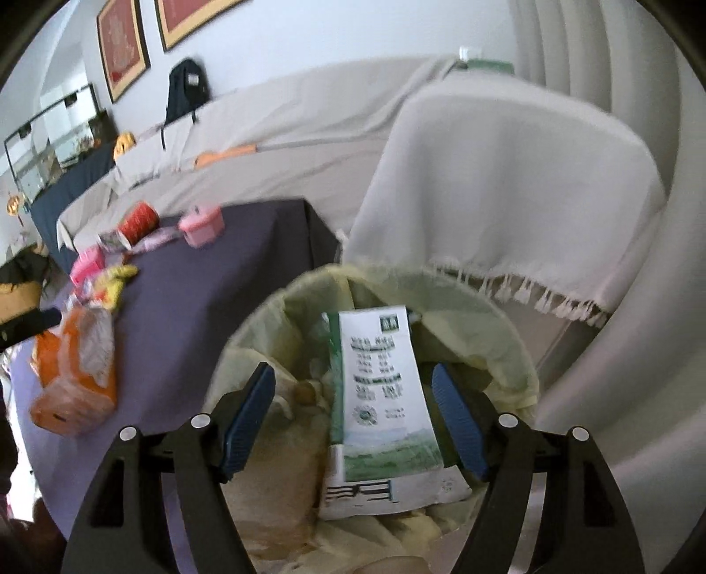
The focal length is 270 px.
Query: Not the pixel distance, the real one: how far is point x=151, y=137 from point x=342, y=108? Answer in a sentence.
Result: Point x=342, y=108 lies at a distance from point x=151, y=137 of about 1.229 m.
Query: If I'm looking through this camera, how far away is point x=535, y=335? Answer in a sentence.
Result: Along the camera's viewing axis, point x=535, y=335 is 0.354 m out.
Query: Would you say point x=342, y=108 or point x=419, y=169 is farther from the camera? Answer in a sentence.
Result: Between point x=342, y=108 and point x=419, y=169, the more distant from the lens is point x=342, y=108.
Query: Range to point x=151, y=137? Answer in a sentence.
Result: Point x=151, y=137 is at a depth of 1.058 m.
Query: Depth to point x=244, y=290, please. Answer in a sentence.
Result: Looking through the camera, point x=244, y=290 is about 0.268 m away.
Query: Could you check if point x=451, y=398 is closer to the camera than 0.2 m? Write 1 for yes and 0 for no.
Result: 1
